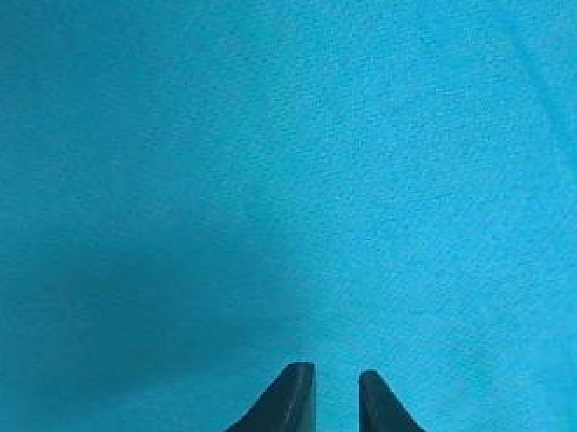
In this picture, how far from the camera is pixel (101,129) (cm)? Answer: It's roughly 15.5 centimetres from the lens.
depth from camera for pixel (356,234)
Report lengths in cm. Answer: Maybe 16.9 centimetres.
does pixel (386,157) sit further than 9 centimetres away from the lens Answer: Yes.
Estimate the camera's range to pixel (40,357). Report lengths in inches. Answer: 6.7 inches, roughly.
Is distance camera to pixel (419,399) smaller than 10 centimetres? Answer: No.
